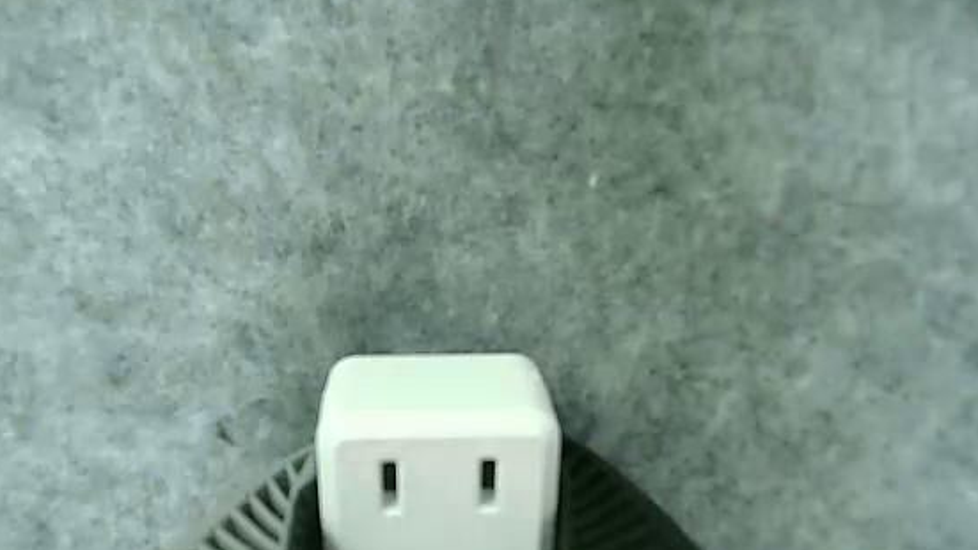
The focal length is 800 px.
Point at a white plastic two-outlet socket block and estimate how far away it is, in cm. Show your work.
Pixel: (437, 444)
Edges: (325, 541), (551, 541)
Apparent size = 551 - 325 = 226 px
Physical size: about 2.8 cm
Depth = focal length * physical size / apparent size = 800 * 2.8 / 226 = 9.9 cm
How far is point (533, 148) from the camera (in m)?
0.12
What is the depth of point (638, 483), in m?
0.13
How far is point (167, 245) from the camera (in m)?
0.12
